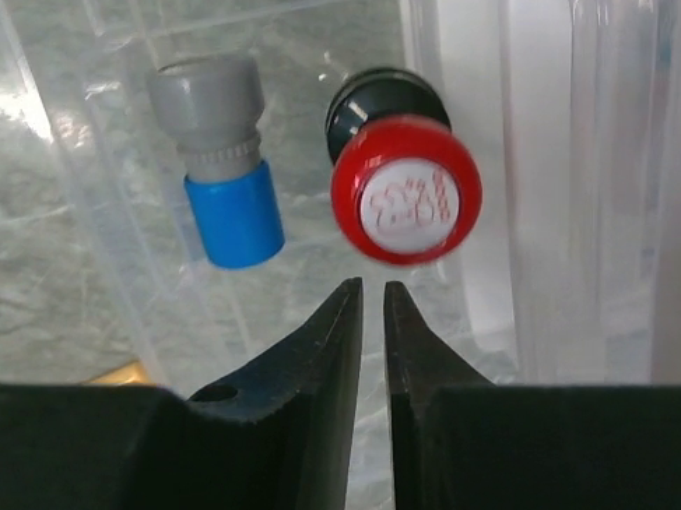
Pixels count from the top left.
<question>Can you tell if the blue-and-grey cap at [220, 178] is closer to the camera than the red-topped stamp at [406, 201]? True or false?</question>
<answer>False.</answer>
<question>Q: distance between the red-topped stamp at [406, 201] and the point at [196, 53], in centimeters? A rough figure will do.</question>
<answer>Approximately 17 centimeters.</answer>
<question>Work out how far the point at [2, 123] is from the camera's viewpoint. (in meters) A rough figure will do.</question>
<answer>Approximately 0.25 meters.</answer>
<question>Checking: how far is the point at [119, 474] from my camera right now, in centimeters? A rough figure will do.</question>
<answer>Approximately 4 centimeters.</answer>
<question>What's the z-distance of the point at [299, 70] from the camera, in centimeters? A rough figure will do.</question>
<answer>Approximately 25 centimeters.</answer>
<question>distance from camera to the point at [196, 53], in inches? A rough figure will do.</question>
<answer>Approximately 10 inches.</answer>
